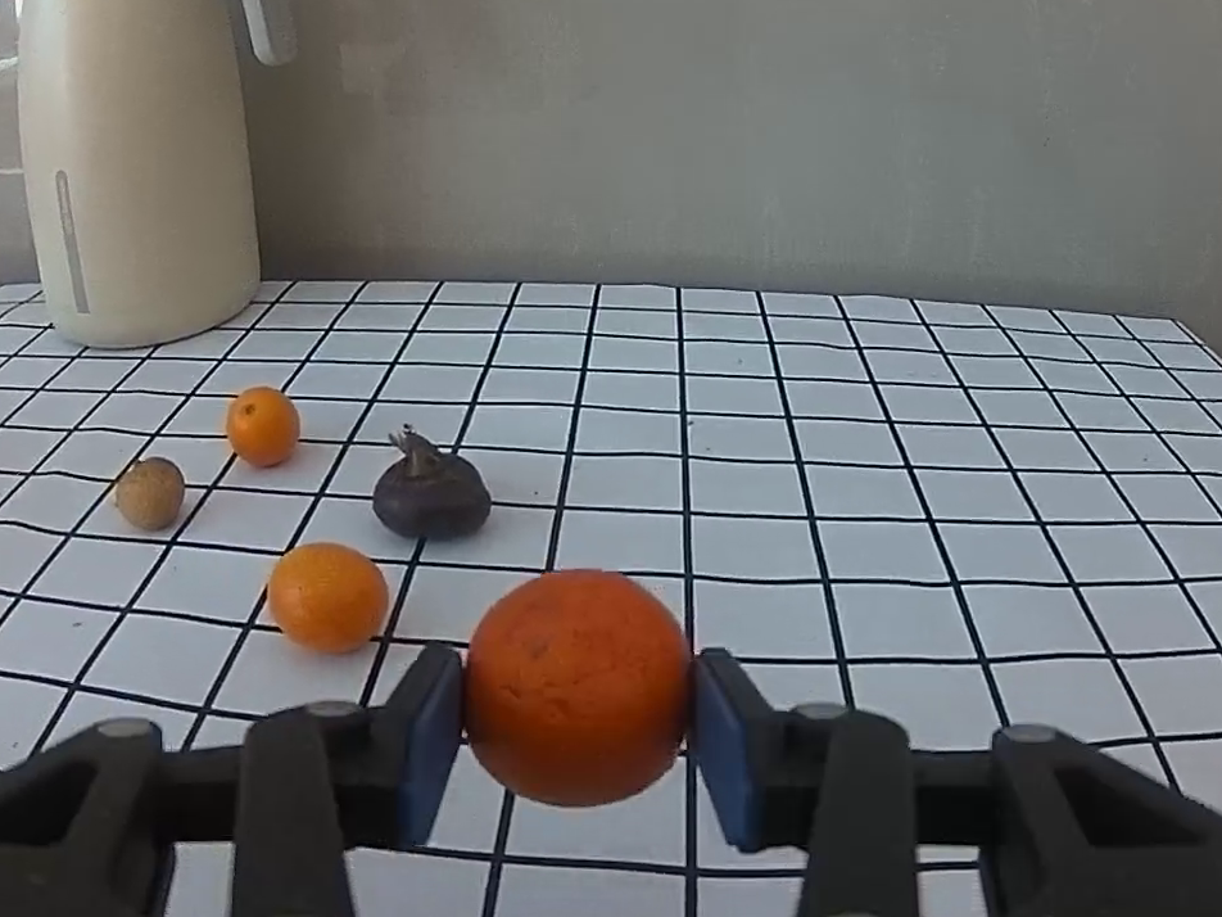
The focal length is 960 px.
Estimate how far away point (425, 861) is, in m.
0.221
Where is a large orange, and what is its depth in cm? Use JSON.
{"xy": [576, 669], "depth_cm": 12.7}
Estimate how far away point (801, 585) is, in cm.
32.1
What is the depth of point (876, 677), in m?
0.279
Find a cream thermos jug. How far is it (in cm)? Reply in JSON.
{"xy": [127, 61], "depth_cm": 42.3}
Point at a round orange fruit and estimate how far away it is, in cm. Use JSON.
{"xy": [327, 593], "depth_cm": 27.4}
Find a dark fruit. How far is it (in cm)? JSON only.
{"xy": [426, 495], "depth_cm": 33.4}
